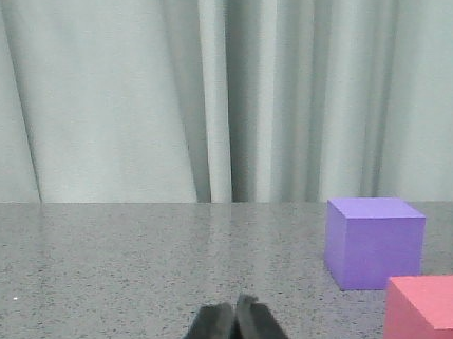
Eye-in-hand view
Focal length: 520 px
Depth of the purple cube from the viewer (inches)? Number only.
15.5

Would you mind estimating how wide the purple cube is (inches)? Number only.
3.1

